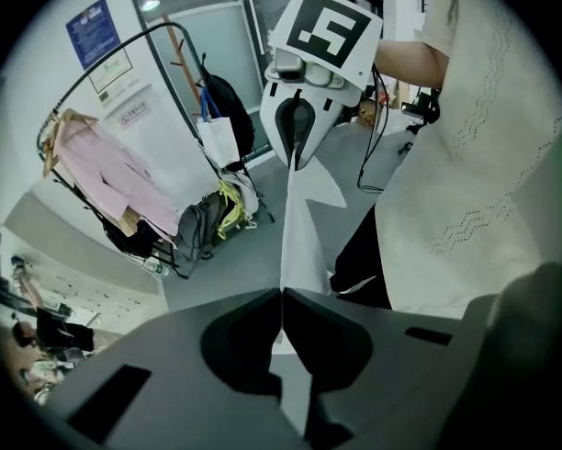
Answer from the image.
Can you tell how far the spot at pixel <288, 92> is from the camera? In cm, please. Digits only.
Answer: 11.9
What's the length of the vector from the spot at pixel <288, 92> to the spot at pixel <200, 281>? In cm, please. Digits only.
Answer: 143.4
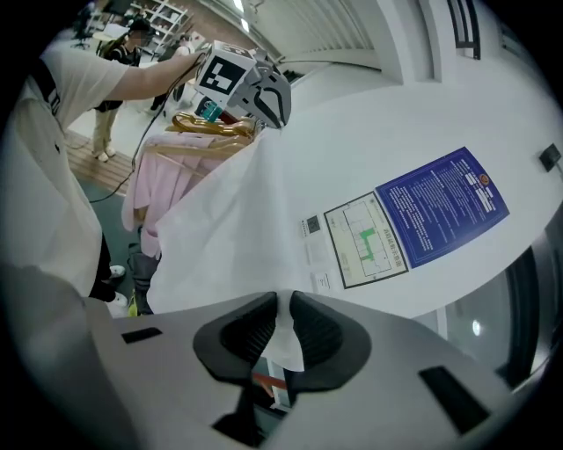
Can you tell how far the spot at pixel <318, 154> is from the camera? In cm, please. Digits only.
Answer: 64.1
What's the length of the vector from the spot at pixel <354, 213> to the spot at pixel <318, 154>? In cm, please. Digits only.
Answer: 38.7
